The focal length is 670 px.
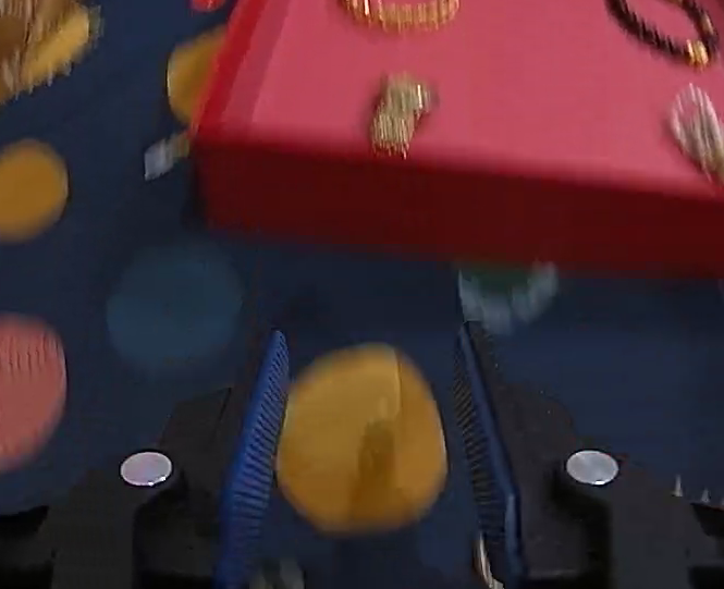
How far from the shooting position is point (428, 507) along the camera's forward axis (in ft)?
0.567

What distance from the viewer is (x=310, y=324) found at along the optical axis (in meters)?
0.198

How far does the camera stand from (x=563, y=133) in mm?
249

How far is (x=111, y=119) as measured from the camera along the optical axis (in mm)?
238

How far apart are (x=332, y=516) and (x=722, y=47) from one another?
287 mm

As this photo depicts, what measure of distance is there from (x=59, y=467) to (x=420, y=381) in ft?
0.340

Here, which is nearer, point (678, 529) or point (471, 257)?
point (678, 529)

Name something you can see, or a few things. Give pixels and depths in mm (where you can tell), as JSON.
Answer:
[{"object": "red tray", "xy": [542, 212], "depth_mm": 186}, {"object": "dark bead bracelet", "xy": [662, 19]}, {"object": "navy dotted cloth", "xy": [172, 289], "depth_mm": 202}]

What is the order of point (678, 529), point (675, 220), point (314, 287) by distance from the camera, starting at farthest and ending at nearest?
point (314, 287), point (675, 220), point (678, 529)

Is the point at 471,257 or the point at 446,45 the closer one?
the point at 471,257

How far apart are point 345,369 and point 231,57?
0.102 meters

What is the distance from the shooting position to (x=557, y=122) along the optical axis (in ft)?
0.827

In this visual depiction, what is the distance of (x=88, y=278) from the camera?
20.2cm

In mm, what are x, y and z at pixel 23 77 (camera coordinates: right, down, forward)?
(-148, -88, 252)

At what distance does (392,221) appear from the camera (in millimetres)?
196

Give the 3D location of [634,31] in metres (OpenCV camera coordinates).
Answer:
(0.133, -0.123, 0.287)

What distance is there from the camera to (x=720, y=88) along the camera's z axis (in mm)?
270

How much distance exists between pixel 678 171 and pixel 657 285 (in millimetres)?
63
